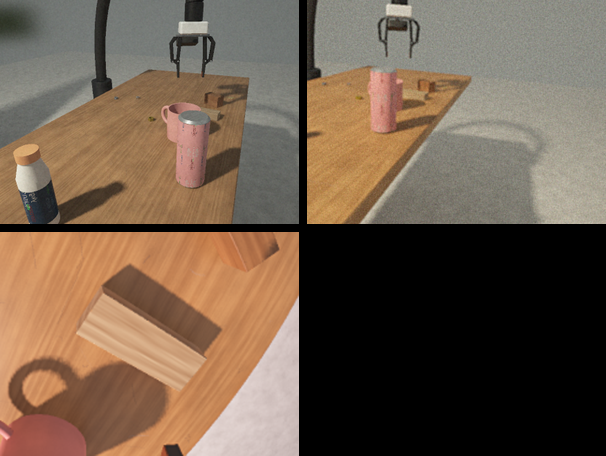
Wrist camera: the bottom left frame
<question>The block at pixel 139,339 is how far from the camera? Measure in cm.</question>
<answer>Looks like 19.8 cm.</answer>
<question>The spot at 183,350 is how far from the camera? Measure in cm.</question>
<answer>Looks like 21.0 cm.</answer>
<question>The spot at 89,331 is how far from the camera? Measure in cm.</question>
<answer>Looks like 18.8 cm.</answer>
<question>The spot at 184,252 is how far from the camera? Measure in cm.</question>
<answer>Looks like 20.1 cm.</answer>
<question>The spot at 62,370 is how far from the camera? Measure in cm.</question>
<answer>Looks like 22.0 cm.</answer>
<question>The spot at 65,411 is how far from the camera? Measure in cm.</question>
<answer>Looks like 23.7 cm.</answer>
